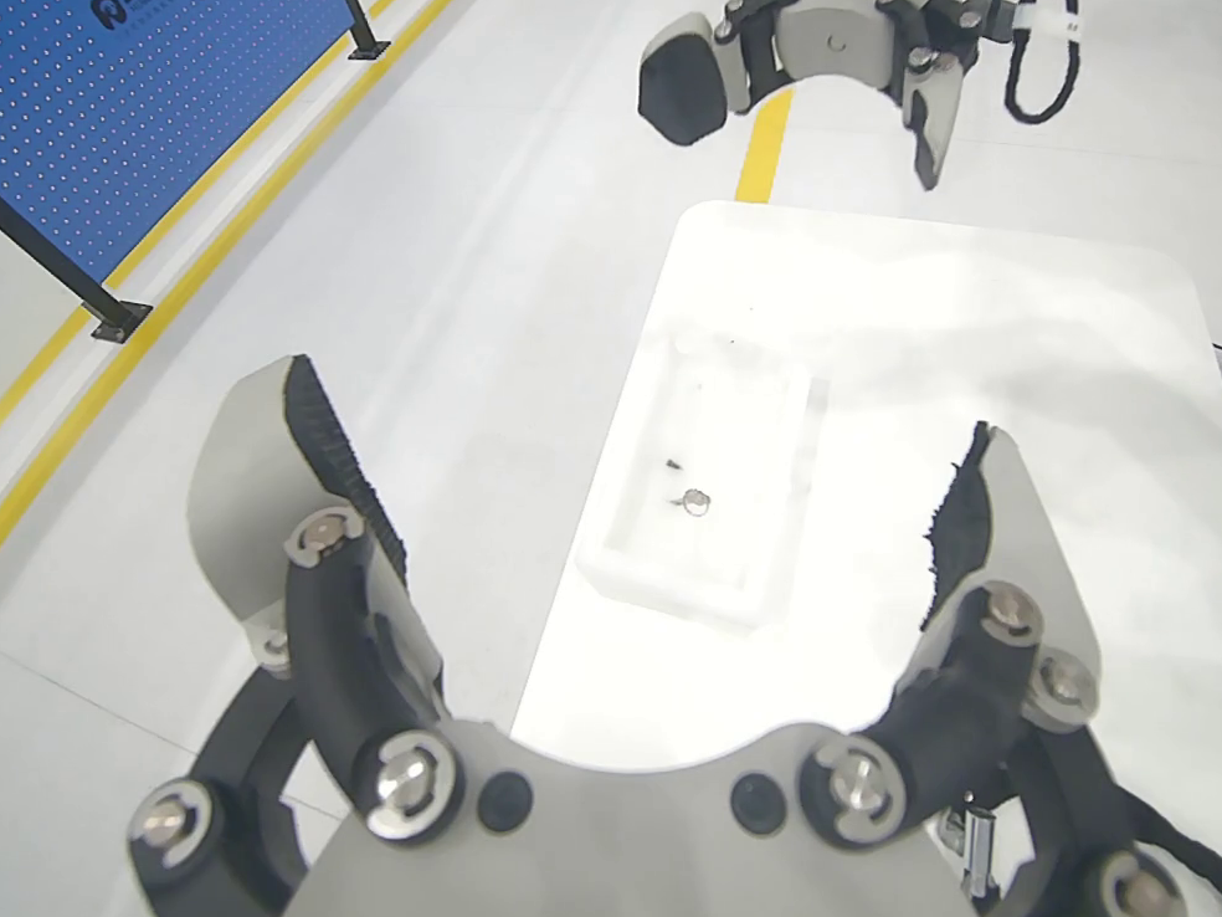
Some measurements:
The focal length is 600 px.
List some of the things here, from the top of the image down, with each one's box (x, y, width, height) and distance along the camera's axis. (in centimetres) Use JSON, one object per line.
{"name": "small black part", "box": [638, 34, 90, 113], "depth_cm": 28.5}
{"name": "small black part", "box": [477, 770, 57, 64], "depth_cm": 6.0}
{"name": "small black part", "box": [730, 773, 57, 64], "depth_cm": 6.0}

